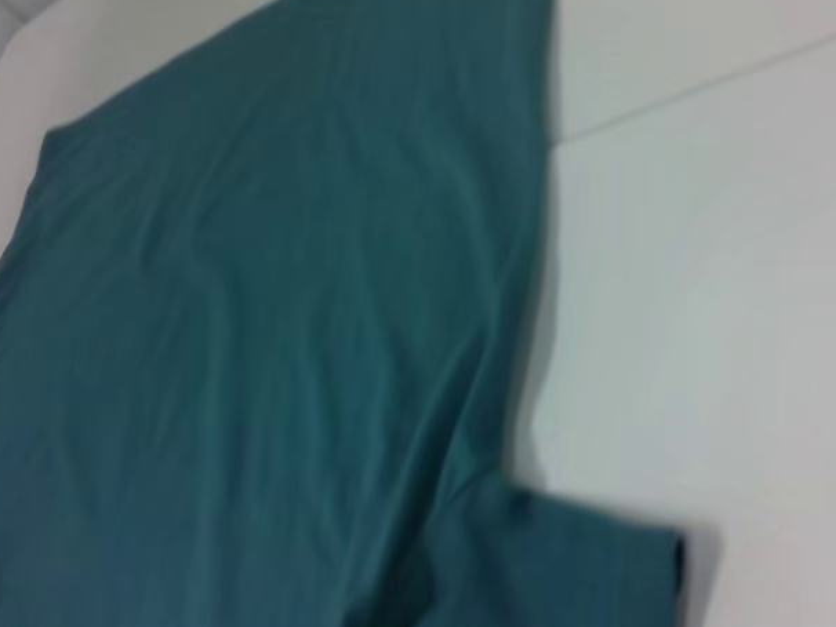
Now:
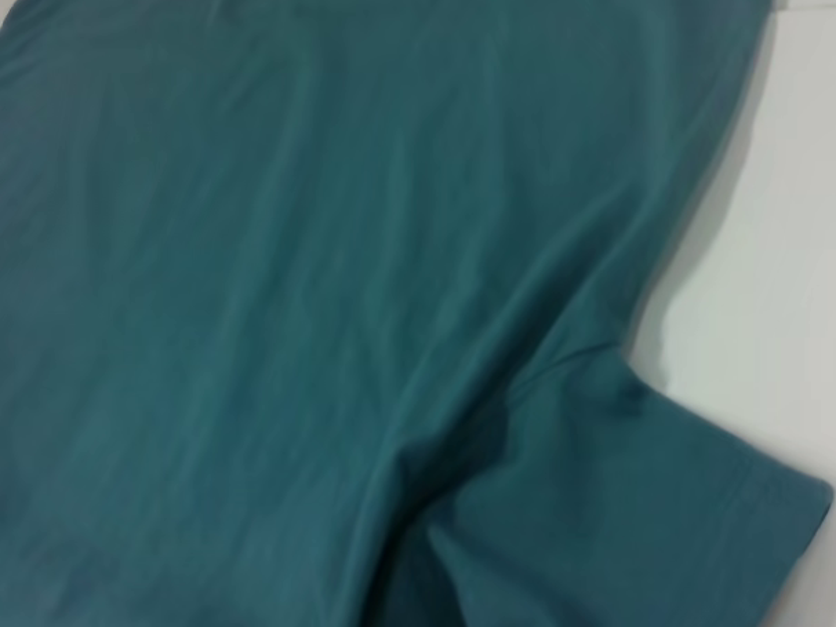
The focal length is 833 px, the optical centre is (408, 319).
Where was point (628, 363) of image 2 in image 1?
[510, 475]
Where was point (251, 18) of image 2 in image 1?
[167, 262]
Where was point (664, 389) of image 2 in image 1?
[545, 486]
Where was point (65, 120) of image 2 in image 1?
[38, 396]
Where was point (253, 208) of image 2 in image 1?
[202, 430]
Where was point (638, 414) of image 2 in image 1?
[528, 518]
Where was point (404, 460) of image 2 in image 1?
[351, 623]
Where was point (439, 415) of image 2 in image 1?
[371, 574]
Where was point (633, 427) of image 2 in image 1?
[523, 534]
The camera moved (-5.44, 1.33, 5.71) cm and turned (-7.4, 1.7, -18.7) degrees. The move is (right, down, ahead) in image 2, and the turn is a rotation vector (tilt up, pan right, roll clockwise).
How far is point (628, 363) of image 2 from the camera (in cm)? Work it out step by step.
Same point in image 1: (510, 475)
Lens distortion: small
Without the rotation = (510, 475) rotated by (7.4, -1.7, 18.7) degrees = (447, 387)
Parallax in x = 447 - 628 = -181 px
Pixels from centre = 447 - 408 = 39 px
Depth = (focal length · move right - pixels from centre · move ahead) / parallax = (833 · (-5.44) - 39 · 5.71) / (-181) = (-4531.52 - 222.69) / (-181) = -4754.21 / (-181) = 26.3 cm
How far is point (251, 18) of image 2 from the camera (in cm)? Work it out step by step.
Same point in image 1: (167, 262)
Lens distortion: small
Without the rotation = (167, 262) rotated by (7.4, -1.7, 18.7) degrees = (184, 72)
Parallax in x = 184 - 251 = -67 px
Pixels from centre = 184 - 408 = -224 px
Depth = (focal length · move right - pixels from centre · move ahead) / parallax = (833 · (-5.44) - (-224) · 5.71) / (-67) = (-4531.52 - (-1279.04)) / (-67) = -3252.48 / (-67) = 48.5 cm
